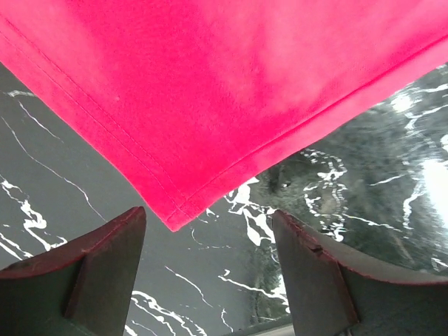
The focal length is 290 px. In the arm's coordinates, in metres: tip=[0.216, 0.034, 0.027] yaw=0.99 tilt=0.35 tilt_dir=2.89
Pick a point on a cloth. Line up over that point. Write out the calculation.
Cloth: pixel (194, 92)
Going straight down, the gripper lands at: (213, 197)
Error right in the picture ~ -0.010 m
Error up in the picture ~ 0.058 m
Picture right, in the arm's axes = (cos(yaw), sin(yaw)) = (cos(0.99), sin(0.99)) = (0.549, 0.836)
Picture up, in the arm's axes = (-sin(yaw), cos(yaw)) = (-0.836, 0.549)
Move = error right * picture right + error up * picture up = -0.010 * (0.549, 0.836) + 0.058 * (-0.836, 0.549) = (-0.054, 0.023) m
Target = tip + move = (0.216, 0.034) + (-0.054, 0.023) = (0.162, 0.057) m
Distance to move = sqrt((-0.054)**2 + 0.023**2) = 0.059 m
Lined up before the move (within 0.02 m)? 0.059 >= 0.02, so no
